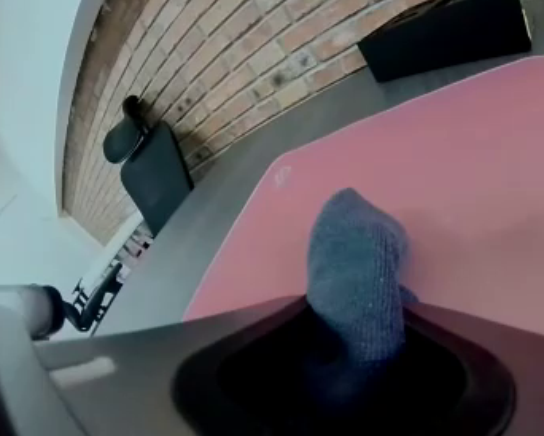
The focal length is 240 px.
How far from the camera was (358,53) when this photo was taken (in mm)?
453

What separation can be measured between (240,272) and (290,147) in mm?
244

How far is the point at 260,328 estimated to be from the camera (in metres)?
0.08

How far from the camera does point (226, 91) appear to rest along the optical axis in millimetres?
700

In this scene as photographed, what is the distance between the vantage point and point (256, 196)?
13.37 inches

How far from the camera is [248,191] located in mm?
383

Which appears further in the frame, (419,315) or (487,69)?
(487,69)

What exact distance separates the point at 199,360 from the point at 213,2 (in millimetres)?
747

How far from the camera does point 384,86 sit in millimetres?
316

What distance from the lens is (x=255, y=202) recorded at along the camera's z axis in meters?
0.33

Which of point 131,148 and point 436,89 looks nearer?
point 436,89

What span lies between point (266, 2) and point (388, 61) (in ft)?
1.24

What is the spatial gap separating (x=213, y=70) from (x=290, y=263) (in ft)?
2.25

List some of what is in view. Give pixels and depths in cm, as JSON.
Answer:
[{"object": "cloth", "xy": [357, 256], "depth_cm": 8.7}]

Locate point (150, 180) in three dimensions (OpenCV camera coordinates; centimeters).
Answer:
(-49.9, -13.8, 98.6)

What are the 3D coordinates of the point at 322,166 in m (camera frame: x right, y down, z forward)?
(0.056, -0.060, 0.270)

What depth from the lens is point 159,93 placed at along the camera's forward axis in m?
0.82

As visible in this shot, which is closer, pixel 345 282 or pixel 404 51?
pixel 345 282
